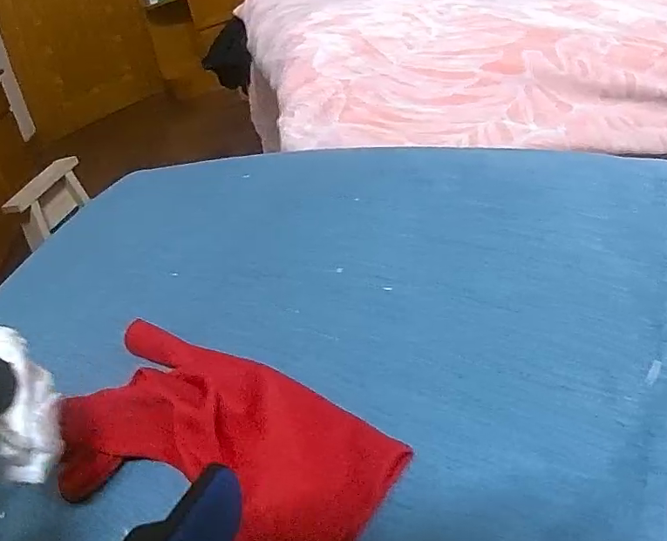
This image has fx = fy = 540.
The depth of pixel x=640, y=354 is 19.2 cm.
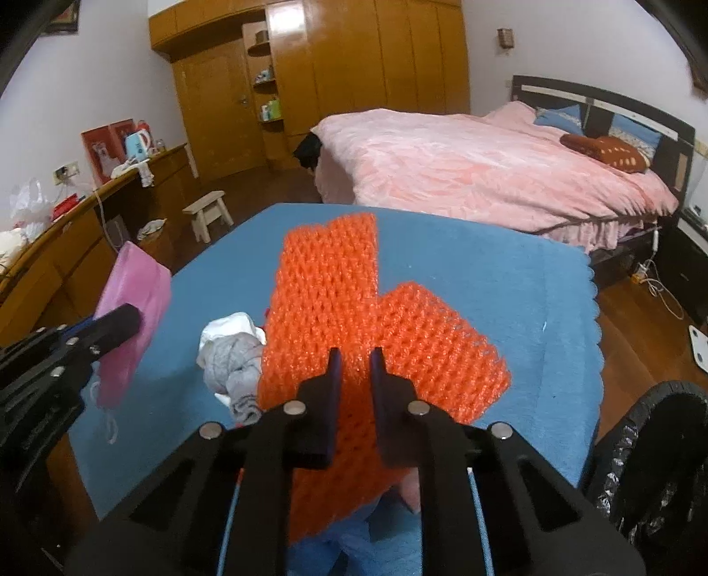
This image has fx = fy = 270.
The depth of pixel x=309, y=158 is 158.8 cm.
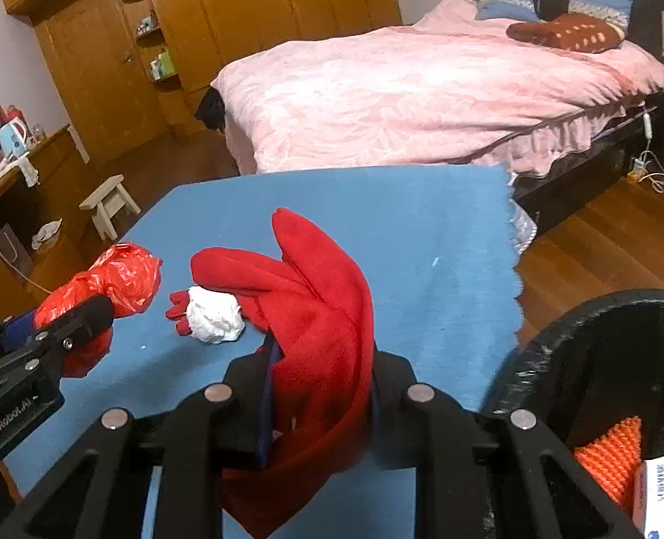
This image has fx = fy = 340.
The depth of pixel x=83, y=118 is 262.1 cm.
